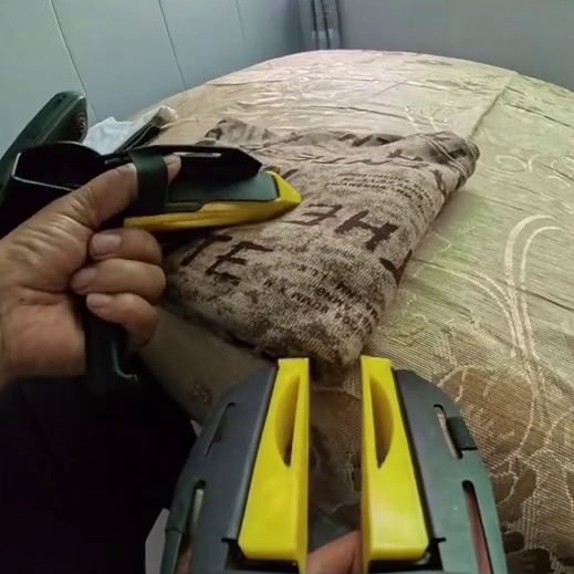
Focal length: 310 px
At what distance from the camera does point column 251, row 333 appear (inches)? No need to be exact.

The depth is 7 in.

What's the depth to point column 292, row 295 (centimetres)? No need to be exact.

Estimated at 18 cm.

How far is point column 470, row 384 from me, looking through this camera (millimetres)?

It's 175 mm away.

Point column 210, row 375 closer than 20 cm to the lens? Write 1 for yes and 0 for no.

0

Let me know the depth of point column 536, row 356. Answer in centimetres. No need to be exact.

Estimated at 18 cm.

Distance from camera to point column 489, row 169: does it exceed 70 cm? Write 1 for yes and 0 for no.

0

